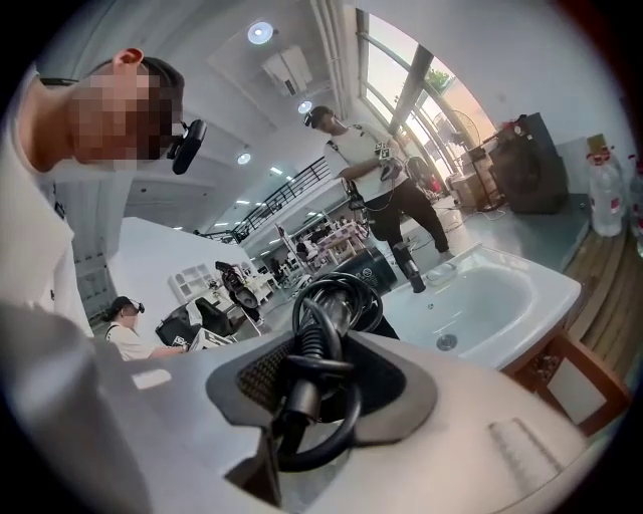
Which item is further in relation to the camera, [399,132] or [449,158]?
[399,132]

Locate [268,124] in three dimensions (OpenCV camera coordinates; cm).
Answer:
(-202.7, -512.3, 458.1)

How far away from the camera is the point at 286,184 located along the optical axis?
243.44 inches

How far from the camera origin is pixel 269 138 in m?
5.139

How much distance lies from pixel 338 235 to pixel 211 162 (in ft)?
20.084

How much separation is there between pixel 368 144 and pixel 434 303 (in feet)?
3.418

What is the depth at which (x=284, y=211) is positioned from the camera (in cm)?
603.8

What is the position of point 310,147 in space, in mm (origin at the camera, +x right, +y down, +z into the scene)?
(-434, -4685, 5599)

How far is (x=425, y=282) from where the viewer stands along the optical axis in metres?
0.449

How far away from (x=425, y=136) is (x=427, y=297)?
4.465m

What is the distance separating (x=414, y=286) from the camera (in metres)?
0.445

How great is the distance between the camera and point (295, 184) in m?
6.220

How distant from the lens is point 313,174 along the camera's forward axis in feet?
18.994

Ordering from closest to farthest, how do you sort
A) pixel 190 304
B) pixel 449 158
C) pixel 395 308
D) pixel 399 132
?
pixel 395 308
pixel 190 304
pixel 449 158
pixel 399 132

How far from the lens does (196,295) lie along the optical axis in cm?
278.9

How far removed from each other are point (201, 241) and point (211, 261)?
71.0 centimetres

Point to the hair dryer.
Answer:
(327, 330)

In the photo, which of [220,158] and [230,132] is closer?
[230,132]
